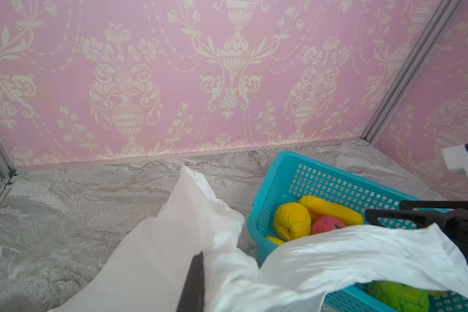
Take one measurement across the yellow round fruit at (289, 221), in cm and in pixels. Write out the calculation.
Actual span ≈ 7.6 cm
Edge pixels: (274, 225), (310, 217)
Apparent span = √((310 − 274)² + (225 − 217)²) = 37 px
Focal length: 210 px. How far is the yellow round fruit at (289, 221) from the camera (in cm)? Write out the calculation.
Depth = focal length × actual span / apparent span = 210 × 7.6 / 37 = 43.1 cm
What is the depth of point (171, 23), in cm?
47.8
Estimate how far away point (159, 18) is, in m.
0.467
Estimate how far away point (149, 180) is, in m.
0.555
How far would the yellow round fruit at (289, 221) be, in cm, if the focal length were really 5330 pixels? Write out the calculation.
Depth = focal length × actual span / apparent span = 5330 × 7.6 / 37 = 1094.8 cm
